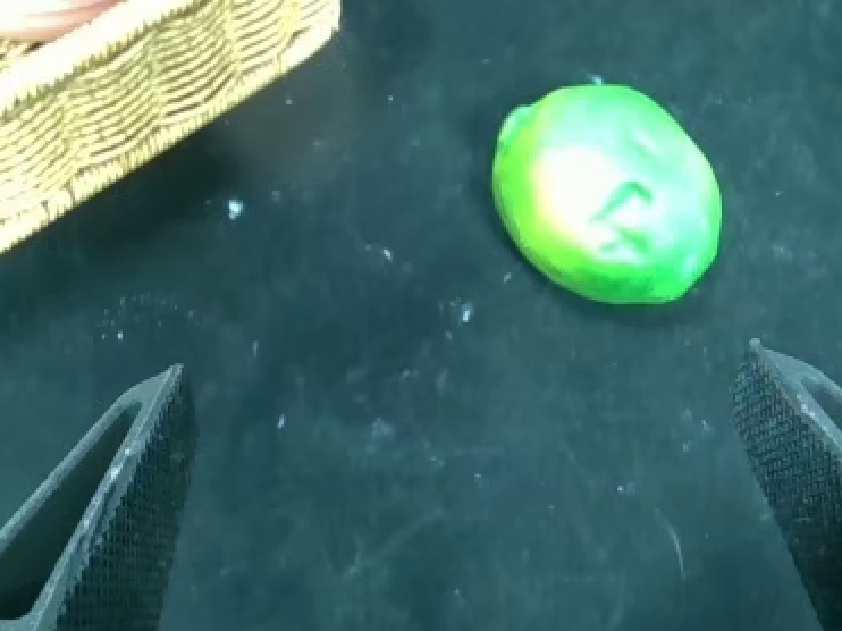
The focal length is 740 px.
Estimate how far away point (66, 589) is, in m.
0.078
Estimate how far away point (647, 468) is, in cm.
27.2
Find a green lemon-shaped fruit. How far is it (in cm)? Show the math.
Position in the image: (607, 194)
Edge pixels: (493, 192), (720, 192)
Size in the image = 720 - 493 = 227 px
Real size ≈ 7.5 cm
Depth = focal length * real size / size in the image = 740 * 7.5 / 227 = 24.4 cm
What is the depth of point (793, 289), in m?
0.299
